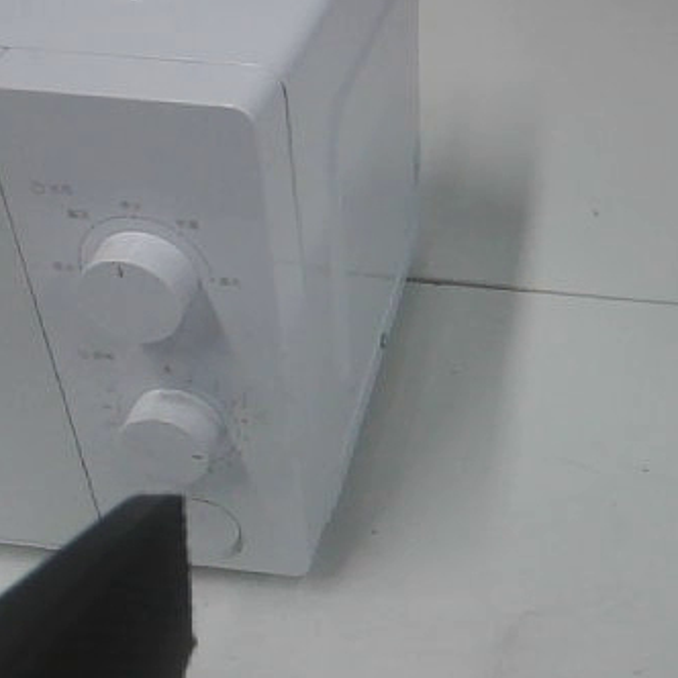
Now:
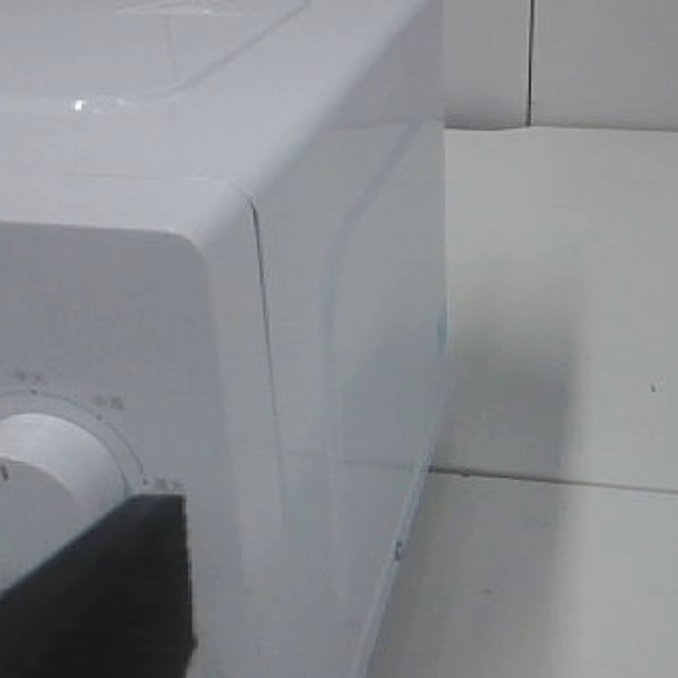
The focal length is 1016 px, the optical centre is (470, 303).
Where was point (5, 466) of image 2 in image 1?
[120, 267]
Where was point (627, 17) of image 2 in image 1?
out of view
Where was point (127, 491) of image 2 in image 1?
[201, 286]
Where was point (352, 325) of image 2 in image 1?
[347, 165]
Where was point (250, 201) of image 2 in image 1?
[281, 81]
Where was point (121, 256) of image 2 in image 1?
[196, 123]
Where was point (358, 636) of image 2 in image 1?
[354, 402]
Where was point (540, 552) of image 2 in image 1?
[496, 344]
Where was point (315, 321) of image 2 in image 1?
[322, 164]
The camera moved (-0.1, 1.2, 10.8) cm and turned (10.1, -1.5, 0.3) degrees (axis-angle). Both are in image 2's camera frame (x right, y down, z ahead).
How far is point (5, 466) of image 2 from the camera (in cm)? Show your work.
Match in image 1: (120, 267)
Lens distortion: small
Without the rotation = (120, 267) rotated by (-10.1, 1.5, -0.3) degrees = (147, 448)
Disparity in x = 147 - 5 = 142 px
Pixels from centre = 147 - 470 = -323 px
Depth = (focal length * move right - pixels from centre * move ahead) / disparity = (1016 * (-0.1) - (-323) * 10.8) / 142 = (-101.6 - (-3488.4)) / 142 = 3386.8 / 142 = 23.9 cm
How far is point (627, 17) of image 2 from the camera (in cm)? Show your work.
Match in image 1: out of view, so can't triangulate
Estimated depth ≈ 101.2 cm
